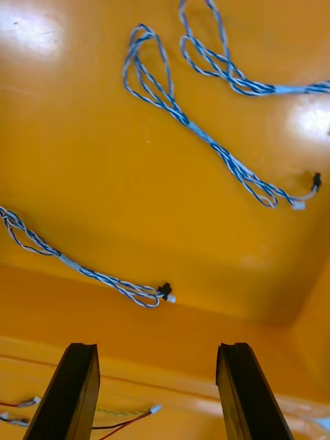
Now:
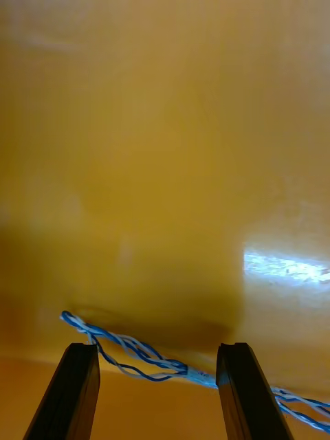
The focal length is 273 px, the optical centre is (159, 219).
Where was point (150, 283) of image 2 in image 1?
[39, 191]
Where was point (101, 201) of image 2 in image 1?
[18, 145]
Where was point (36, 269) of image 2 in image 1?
out of view
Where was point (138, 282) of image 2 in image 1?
[34, 190]
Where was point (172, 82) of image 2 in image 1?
[42, 101]
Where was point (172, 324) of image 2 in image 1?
[52, 220]
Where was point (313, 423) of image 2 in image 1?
[138, 302]
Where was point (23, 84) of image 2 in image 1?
out of view
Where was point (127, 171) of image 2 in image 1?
[28, 132]
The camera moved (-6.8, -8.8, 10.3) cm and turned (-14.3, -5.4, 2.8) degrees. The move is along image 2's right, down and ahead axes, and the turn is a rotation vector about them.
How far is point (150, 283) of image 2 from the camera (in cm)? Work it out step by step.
Same point in image 1: (39, 191)
Lens distortion: small
Corrected for the turn = (39, 191) rotated by (14.3, 5.4, -2.8) degrees = (60, 127)
Shift in y = 127 - 283 = -156 px
Pixels from centre = 127 - 219 = -92 px
Depth = (focal length * move down - pixels from centre * move ahead) / shift = (273 * (-8.8) - (-92) * 10.3) / (-156) = (-2402.4 - (-947.6)) / (-156) = -1454.8 / (-156) = 9.3 cm
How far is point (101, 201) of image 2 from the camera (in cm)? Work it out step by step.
Same point in image 1: (18, 145)
Lens distortion: small
Corrected for the turn = (18, 145) rotated by (14.3, 5.4, -2.8) degrees = (32, 77)
Shift in y = 77 - 201 = -124 px
Pixels from centre = 77 - 219 = -142 px
Depth = (focal length * move down - pixels from centre * move ahead) / shift = (273 * (-8.8) - (-142) * 10.3) / (-124) = (-2402.4 - (-1462.6)) / (-124) = -939.8 / (-124) = 7.6 cm
